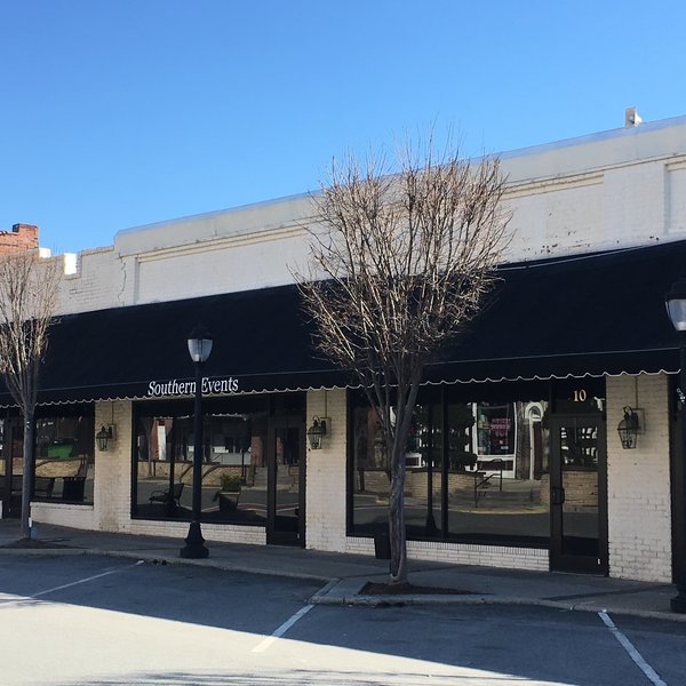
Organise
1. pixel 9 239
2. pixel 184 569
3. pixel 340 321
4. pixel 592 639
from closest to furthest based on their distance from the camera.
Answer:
pixel 592 639 → pixel 340 321 → pixel 184 569 → pixel 9 239

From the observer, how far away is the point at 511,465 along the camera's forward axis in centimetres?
1445

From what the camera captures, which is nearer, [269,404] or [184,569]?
[184,569]

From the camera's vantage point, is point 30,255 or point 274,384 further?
point 30,255

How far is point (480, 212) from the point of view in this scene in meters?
12.4

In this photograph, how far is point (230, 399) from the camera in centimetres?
1816

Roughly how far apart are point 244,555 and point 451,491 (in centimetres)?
365

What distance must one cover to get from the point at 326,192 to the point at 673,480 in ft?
19.5

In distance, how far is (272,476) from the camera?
17.4m

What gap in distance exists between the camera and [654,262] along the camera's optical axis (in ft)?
41.2

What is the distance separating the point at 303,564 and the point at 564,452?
4.30m

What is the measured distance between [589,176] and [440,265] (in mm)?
3022

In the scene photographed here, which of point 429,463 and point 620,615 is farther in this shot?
point 429,463

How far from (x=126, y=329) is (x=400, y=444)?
27.0ft

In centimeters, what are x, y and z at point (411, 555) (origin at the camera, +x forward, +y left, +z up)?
(1535, -108, -336)

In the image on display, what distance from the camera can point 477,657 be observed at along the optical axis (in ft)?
28.3

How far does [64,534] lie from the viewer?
19609 millimetres

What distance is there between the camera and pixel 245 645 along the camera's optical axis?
9180 millimetres

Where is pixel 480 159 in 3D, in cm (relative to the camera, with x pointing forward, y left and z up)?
(1486, -212, 282)

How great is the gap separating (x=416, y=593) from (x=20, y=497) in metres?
13.4

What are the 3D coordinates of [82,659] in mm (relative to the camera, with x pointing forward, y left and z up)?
(8438, 2268, -2756)

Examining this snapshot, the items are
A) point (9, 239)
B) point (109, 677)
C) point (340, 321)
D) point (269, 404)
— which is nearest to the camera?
point (109, 677)

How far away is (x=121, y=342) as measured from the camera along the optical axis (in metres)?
18.5
